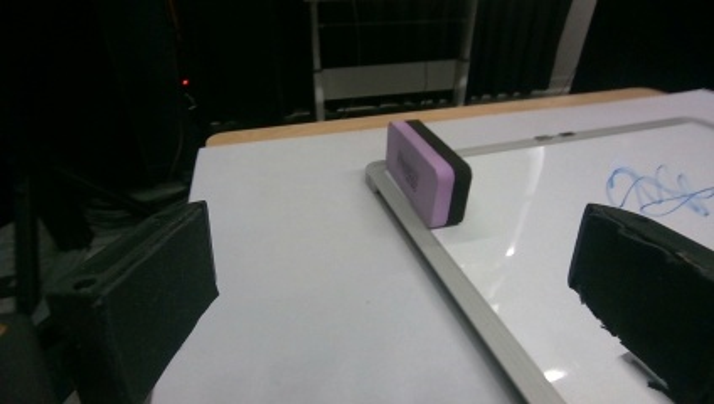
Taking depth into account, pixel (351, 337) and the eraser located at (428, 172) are 12.8 cm apart.
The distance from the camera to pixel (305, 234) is 29.2 cm.
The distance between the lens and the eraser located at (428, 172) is 26.8 cm.
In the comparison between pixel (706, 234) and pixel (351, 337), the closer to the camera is pixel (351, 337).
